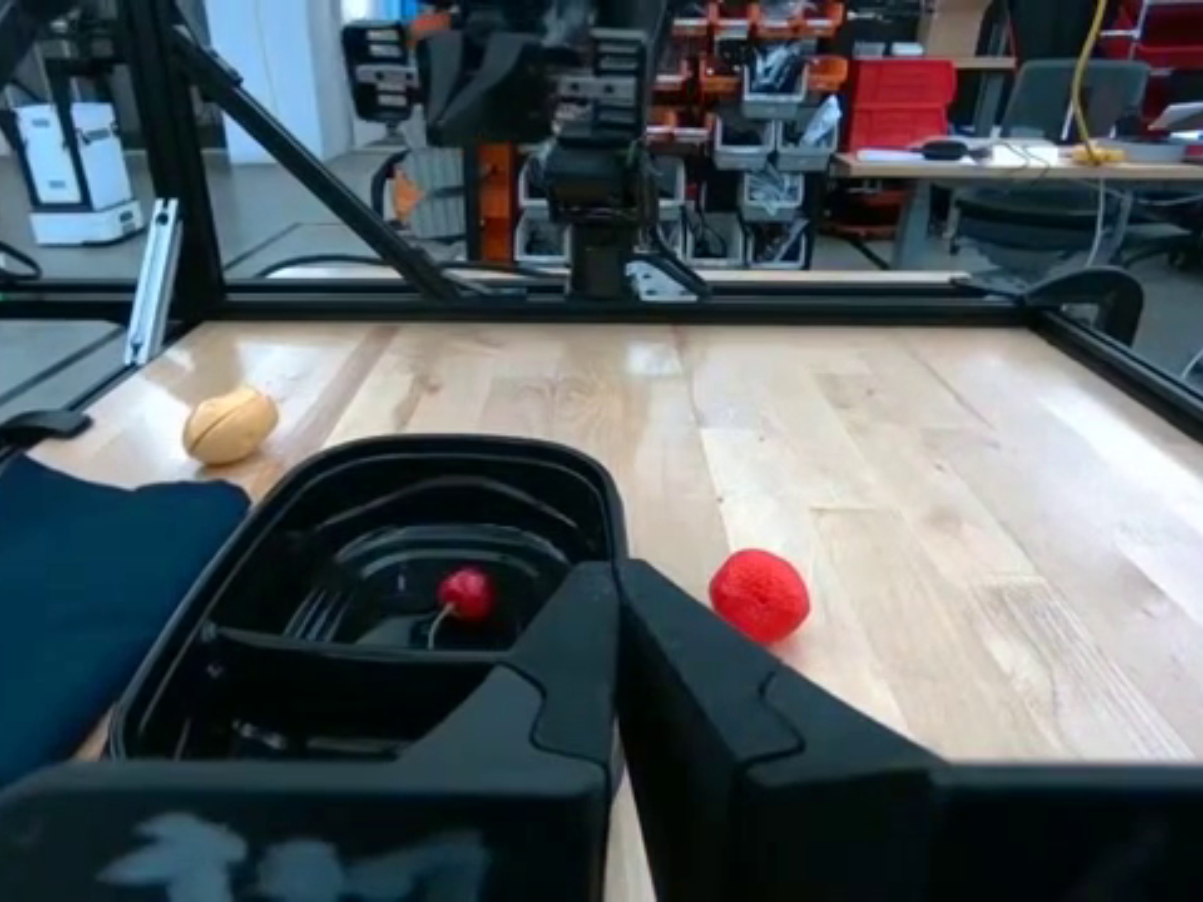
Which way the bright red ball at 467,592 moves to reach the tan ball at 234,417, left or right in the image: left.
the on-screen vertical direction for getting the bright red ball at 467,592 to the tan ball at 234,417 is up
